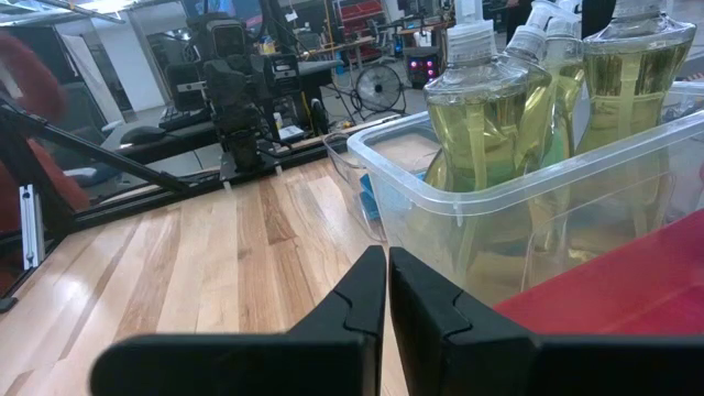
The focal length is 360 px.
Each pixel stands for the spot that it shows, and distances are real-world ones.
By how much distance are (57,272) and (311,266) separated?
40.0 cm

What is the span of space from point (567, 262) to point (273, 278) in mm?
304

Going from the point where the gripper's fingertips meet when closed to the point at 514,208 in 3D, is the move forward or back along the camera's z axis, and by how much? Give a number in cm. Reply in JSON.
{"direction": "forward", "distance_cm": 12.5}

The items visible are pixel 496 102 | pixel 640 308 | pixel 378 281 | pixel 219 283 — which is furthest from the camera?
pixel 219 283

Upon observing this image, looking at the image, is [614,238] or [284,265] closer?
[614,238]

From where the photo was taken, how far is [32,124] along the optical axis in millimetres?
610

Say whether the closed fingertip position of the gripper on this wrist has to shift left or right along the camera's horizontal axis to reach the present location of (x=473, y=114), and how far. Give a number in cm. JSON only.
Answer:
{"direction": "right", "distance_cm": 7.2}

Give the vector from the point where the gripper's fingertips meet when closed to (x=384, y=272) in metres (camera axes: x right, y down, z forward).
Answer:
(-0.003, -0.001, -0.023)

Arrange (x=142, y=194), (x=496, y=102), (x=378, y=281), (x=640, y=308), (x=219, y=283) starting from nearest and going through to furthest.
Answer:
(x=378, y=281), (x=496, y=102), (x=640, y=308), (x=219, y=283), (x=142, y=194)

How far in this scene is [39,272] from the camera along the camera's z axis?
0.535 m

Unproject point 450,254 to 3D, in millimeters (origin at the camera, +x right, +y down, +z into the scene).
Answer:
(68, 38, 246)

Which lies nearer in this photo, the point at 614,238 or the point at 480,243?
the point at 480,243

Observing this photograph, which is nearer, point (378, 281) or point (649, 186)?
point (378, 281)

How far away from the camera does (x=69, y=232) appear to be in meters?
0.650

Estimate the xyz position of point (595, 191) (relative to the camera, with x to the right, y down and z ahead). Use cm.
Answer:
(18.3, -0.6, 26.6)

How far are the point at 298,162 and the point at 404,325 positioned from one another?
672 millimetres

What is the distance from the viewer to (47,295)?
1.574 ft

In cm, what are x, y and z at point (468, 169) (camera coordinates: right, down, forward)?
(8.4, -2.1, 25.8)

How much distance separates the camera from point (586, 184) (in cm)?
25.5

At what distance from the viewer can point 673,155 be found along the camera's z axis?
28.1 centimetres

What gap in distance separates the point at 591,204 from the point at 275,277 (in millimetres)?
327

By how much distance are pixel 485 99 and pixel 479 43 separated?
3.7 cm

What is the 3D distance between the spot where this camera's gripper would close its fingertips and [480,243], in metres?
0.151

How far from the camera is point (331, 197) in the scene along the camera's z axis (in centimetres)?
58.2

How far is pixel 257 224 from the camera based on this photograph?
547 millimetres

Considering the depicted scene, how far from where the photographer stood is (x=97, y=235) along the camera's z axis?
1.989ft

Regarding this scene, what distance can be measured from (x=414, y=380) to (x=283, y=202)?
0.533m
